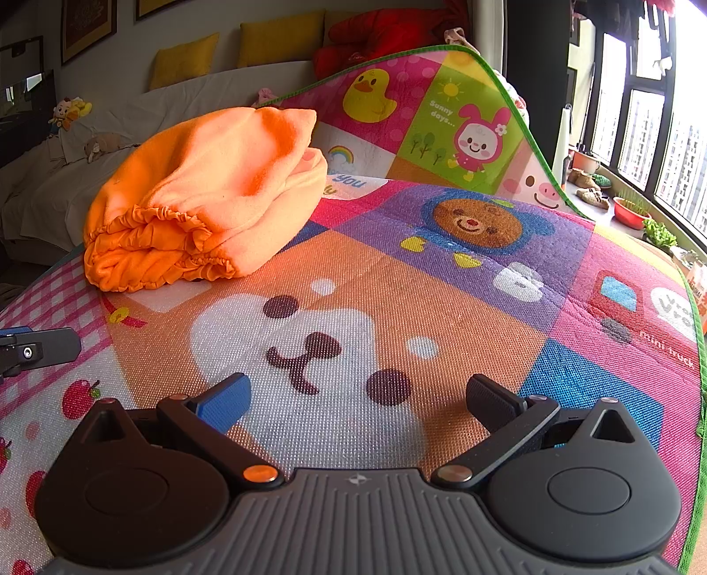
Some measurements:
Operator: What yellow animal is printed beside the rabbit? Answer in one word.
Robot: Duck
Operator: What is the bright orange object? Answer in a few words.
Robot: A folded piece of fabric
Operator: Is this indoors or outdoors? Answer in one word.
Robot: Indoors
Operator: How far into the scene is the spot at pixel (444, 182), counting from the camera (cm)? Round it.
Robot: 55cm
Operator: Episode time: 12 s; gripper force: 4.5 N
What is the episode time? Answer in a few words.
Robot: 12 s
